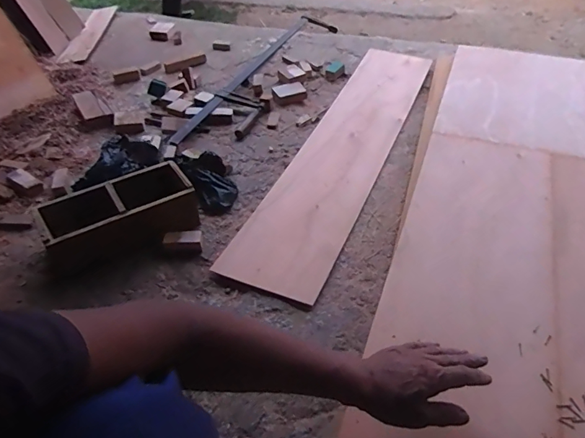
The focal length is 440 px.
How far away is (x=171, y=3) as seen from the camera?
1.995 m

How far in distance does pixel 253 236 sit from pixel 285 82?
662 millimetres

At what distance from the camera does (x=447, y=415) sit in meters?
0.485

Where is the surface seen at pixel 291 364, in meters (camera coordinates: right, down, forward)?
(-0.001, 0.139, 0.418)

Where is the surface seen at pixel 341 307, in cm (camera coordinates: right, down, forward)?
(9.1, 16.4, 81.2)

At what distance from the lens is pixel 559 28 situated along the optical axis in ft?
6.678

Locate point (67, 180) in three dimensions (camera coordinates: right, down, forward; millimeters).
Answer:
(-540, -93, 1054)

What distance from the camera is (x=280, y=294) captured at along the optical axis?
0.819 m

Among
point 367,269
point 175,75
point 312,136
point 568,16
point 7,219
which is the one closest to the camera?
point 367,269

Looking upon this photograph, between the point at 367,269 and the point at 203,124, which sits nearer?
the point at 367,269

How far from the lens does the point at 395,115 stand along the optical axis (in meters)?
1.263

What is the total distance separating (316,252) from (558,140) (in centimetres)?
61.9

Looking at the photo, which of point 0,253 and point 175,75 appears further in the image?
point 175,75

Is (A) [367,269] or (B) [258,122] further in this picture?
(B) [258,122]

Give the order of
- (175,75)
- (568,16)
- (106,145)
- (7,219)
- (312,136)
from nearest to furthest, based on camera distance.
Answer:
(7,219)
(106,145)
(312,136)
(175,75)
(568,16)

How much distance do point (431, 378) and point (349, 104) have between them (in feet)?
3.185

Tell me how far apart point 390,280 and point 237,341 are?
398 mm

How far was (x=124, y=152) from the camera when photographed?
1085 millimetres

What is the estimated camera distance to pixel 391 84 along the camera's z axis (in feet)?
4.529

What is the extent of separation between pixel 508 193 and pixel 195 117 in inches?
32.98

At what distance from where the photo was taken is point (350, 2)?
2223 mm

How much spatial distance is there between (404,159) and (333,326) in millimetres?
536

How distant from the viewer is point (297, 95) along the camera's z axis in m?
1.373
